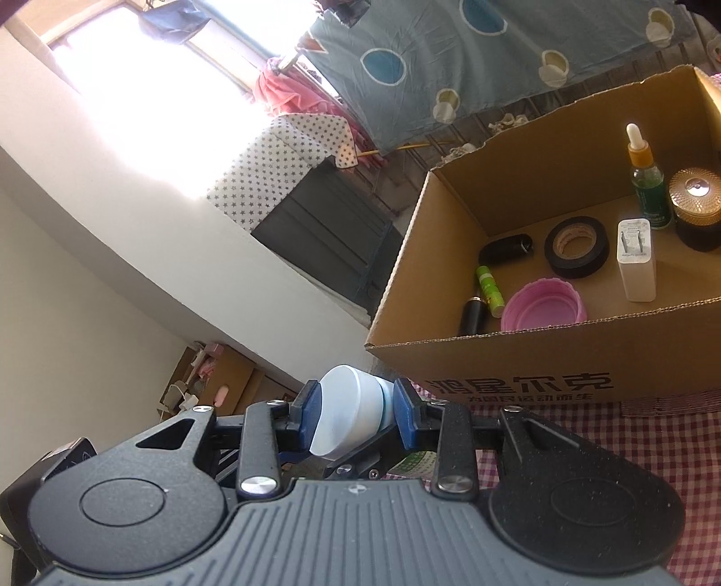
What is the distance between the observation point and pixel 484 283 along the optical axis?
1.029 ft

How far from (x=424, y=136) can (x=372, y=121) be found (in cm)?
27.8

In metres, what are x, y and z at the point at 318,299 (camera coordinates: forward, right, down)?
(1.042, -0.120, -0.024)

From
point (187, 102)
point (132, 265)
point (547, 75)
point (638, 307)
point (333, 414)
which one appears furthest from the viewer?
point (187, 102)

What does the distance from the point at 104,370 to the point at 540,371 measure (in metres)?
1.44

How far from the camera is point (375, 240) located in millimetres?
1321

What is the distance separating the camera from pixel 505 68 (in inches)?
40.99

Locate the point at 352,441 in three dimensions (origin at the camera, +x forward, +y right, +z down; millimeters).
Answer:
(129, -2, 54)

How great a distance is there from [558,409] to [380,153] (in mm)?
1703

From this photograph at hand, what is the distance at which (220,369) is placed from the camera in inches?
36.77

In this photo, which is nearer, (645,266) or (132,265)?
(645,266)

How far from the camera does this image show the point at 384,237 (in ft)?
4.45

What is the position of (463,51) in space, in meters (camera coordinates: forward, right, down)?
(1.054, 0.438, -1.065)

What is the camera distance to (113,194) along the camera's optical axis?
65.7 centimetres

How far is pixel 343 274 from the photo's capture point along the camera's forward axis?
1210 millimetres

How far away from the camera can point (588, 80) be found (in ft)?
3.02

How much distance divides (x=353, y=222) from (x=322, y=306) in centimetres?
38.8

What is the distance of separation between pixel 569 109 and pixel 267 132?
3.485 feet

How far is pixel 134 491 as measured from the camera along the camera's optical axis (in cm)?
4.7

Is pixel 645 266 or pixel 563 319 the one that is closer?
pixel 645 266

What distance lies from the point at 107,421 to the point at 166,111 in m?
1.57

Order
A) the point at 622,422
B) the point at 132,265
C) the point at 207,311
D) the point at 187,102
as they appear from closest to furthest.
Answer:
the point at 622,422, the point at 132,265, the point at 207,311, the point at 187,102

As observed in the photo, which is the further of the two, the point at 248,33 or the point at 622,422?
the point at 248,33
